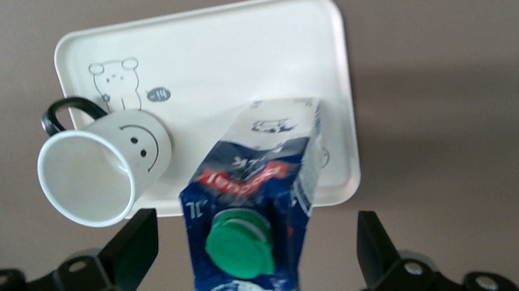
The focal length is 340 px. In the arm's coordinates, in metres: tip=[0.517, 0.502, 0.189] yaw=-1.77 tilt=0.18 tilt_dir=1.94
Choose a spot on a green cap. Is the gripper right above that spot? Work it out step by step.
Green cap: at (239, 245)
Where the gripper would land: (261, 218)
Offset right in the image ≈ -0.009 m
Offset up in the image ≈ -0.010 m
Image right, in the arm's axes = (cos(yaw), sin(yaw)) = (cos(-1.77), sin(-1.77)) = (-0.198, -0.980)
Image up, in the arm's axes = (-sin(yaw), cos(yaw)) = (0.980, -0.198)
Move = offset right * image right + offset up * image up = -0.009 * (-0.198, -0.980) + (-0.010) * (0.980, -0.198) = (-0.008, 0.011) m
New position = tip + move = (0.517, 0.502) + (-0.008, 0.011) = (0.509, 0.513) m
Distance to move = sqrt((-0.008)^2 + 0.011^2) = 0.014 m
Lined up (within 0.02 m)? 0.014 < 0.02, so yes
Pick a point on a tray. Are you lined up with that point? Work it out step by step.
Tray: at (190, 67)
Where the gripper would land: (261, 218)
Offset right in the image ≈ -0.115 m
Offset up in the image ≈ 0.048 m
Image right, in the arm's axes = (cos(yaw), sin(yaw)) = (cos(-1.77), sin(-1.77)) = (-0.198, -0.980)
Image up, in the arm's axes = (-sin(yaw), cos(yaw)) = (0.980, -0.198)
Move = offset right * image right + offset up * image up = -0.115 * (-0.198, -0.980) + 0.048 * (0.980, -0.198) = (0.070, 0.103) m
New position = tip + move = (0.517, 0.502) + (0.070, 0.103) = (0.587, 0.605) m
Distance to move = sqrt(0.070^2 + 0.103^2) = 0.125 m
Lined up (within 0.02 m)? 0.125 >= 0.02, so no
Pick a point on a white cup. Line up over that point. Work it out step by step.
White cup: at (97, 168)
Where the gripper would land: (261, 218)
Offset right in the image ≈ -0.209 m
Offset up in the image ≈ -0.055 m (measured parallel to the ground, though from here the point appears above the landing spot)
Image right, in the arm's axes = (cos(yaw), sin(yaw)) = (cos(-1.77), sin(-1.77)) = (-0.198, -0.980)
Image up, in the arm's axes = (-sin(yaw), cos(yaw)) = (0.980, -0.198)
Move = offset right * image right + offset up * image up = -0.209 * (-0.198, -0.980) + (-0.055) * (0.980, -0.198) = (-0.013, 0.216) m
New position = tip + move = (0.517, 0.502) + (-0.013, 0.216) = (0.504, 0.718) m
Distance to move = sqrt((-0.013)^2 + 0.216^2) = 0.216 m
Lined up before moving (within 0.02 m)? 0.216 >= 0.02, so no
